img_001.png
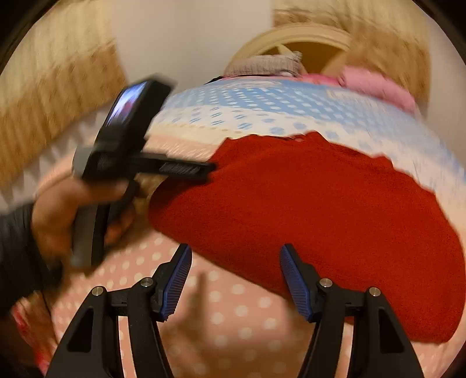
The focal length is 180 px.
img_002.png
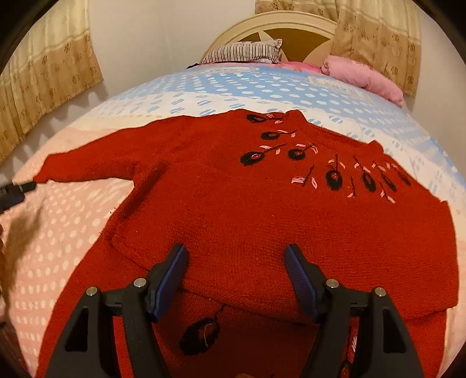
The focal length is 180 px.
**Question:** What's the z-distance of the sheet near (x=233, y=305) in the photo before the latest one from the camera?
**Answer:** 4.6 inches or so.

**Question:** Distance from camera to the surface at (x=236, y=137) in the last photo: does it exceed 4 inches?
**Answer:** Yes.

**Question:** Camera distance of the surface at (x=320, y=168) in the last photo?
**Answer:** The camera is 6.8 inches from the surface at (x=320, y=168) in the last photo.

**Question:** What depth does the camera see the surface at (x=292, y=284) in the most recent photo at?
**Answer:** 3.6 inches, roughly.

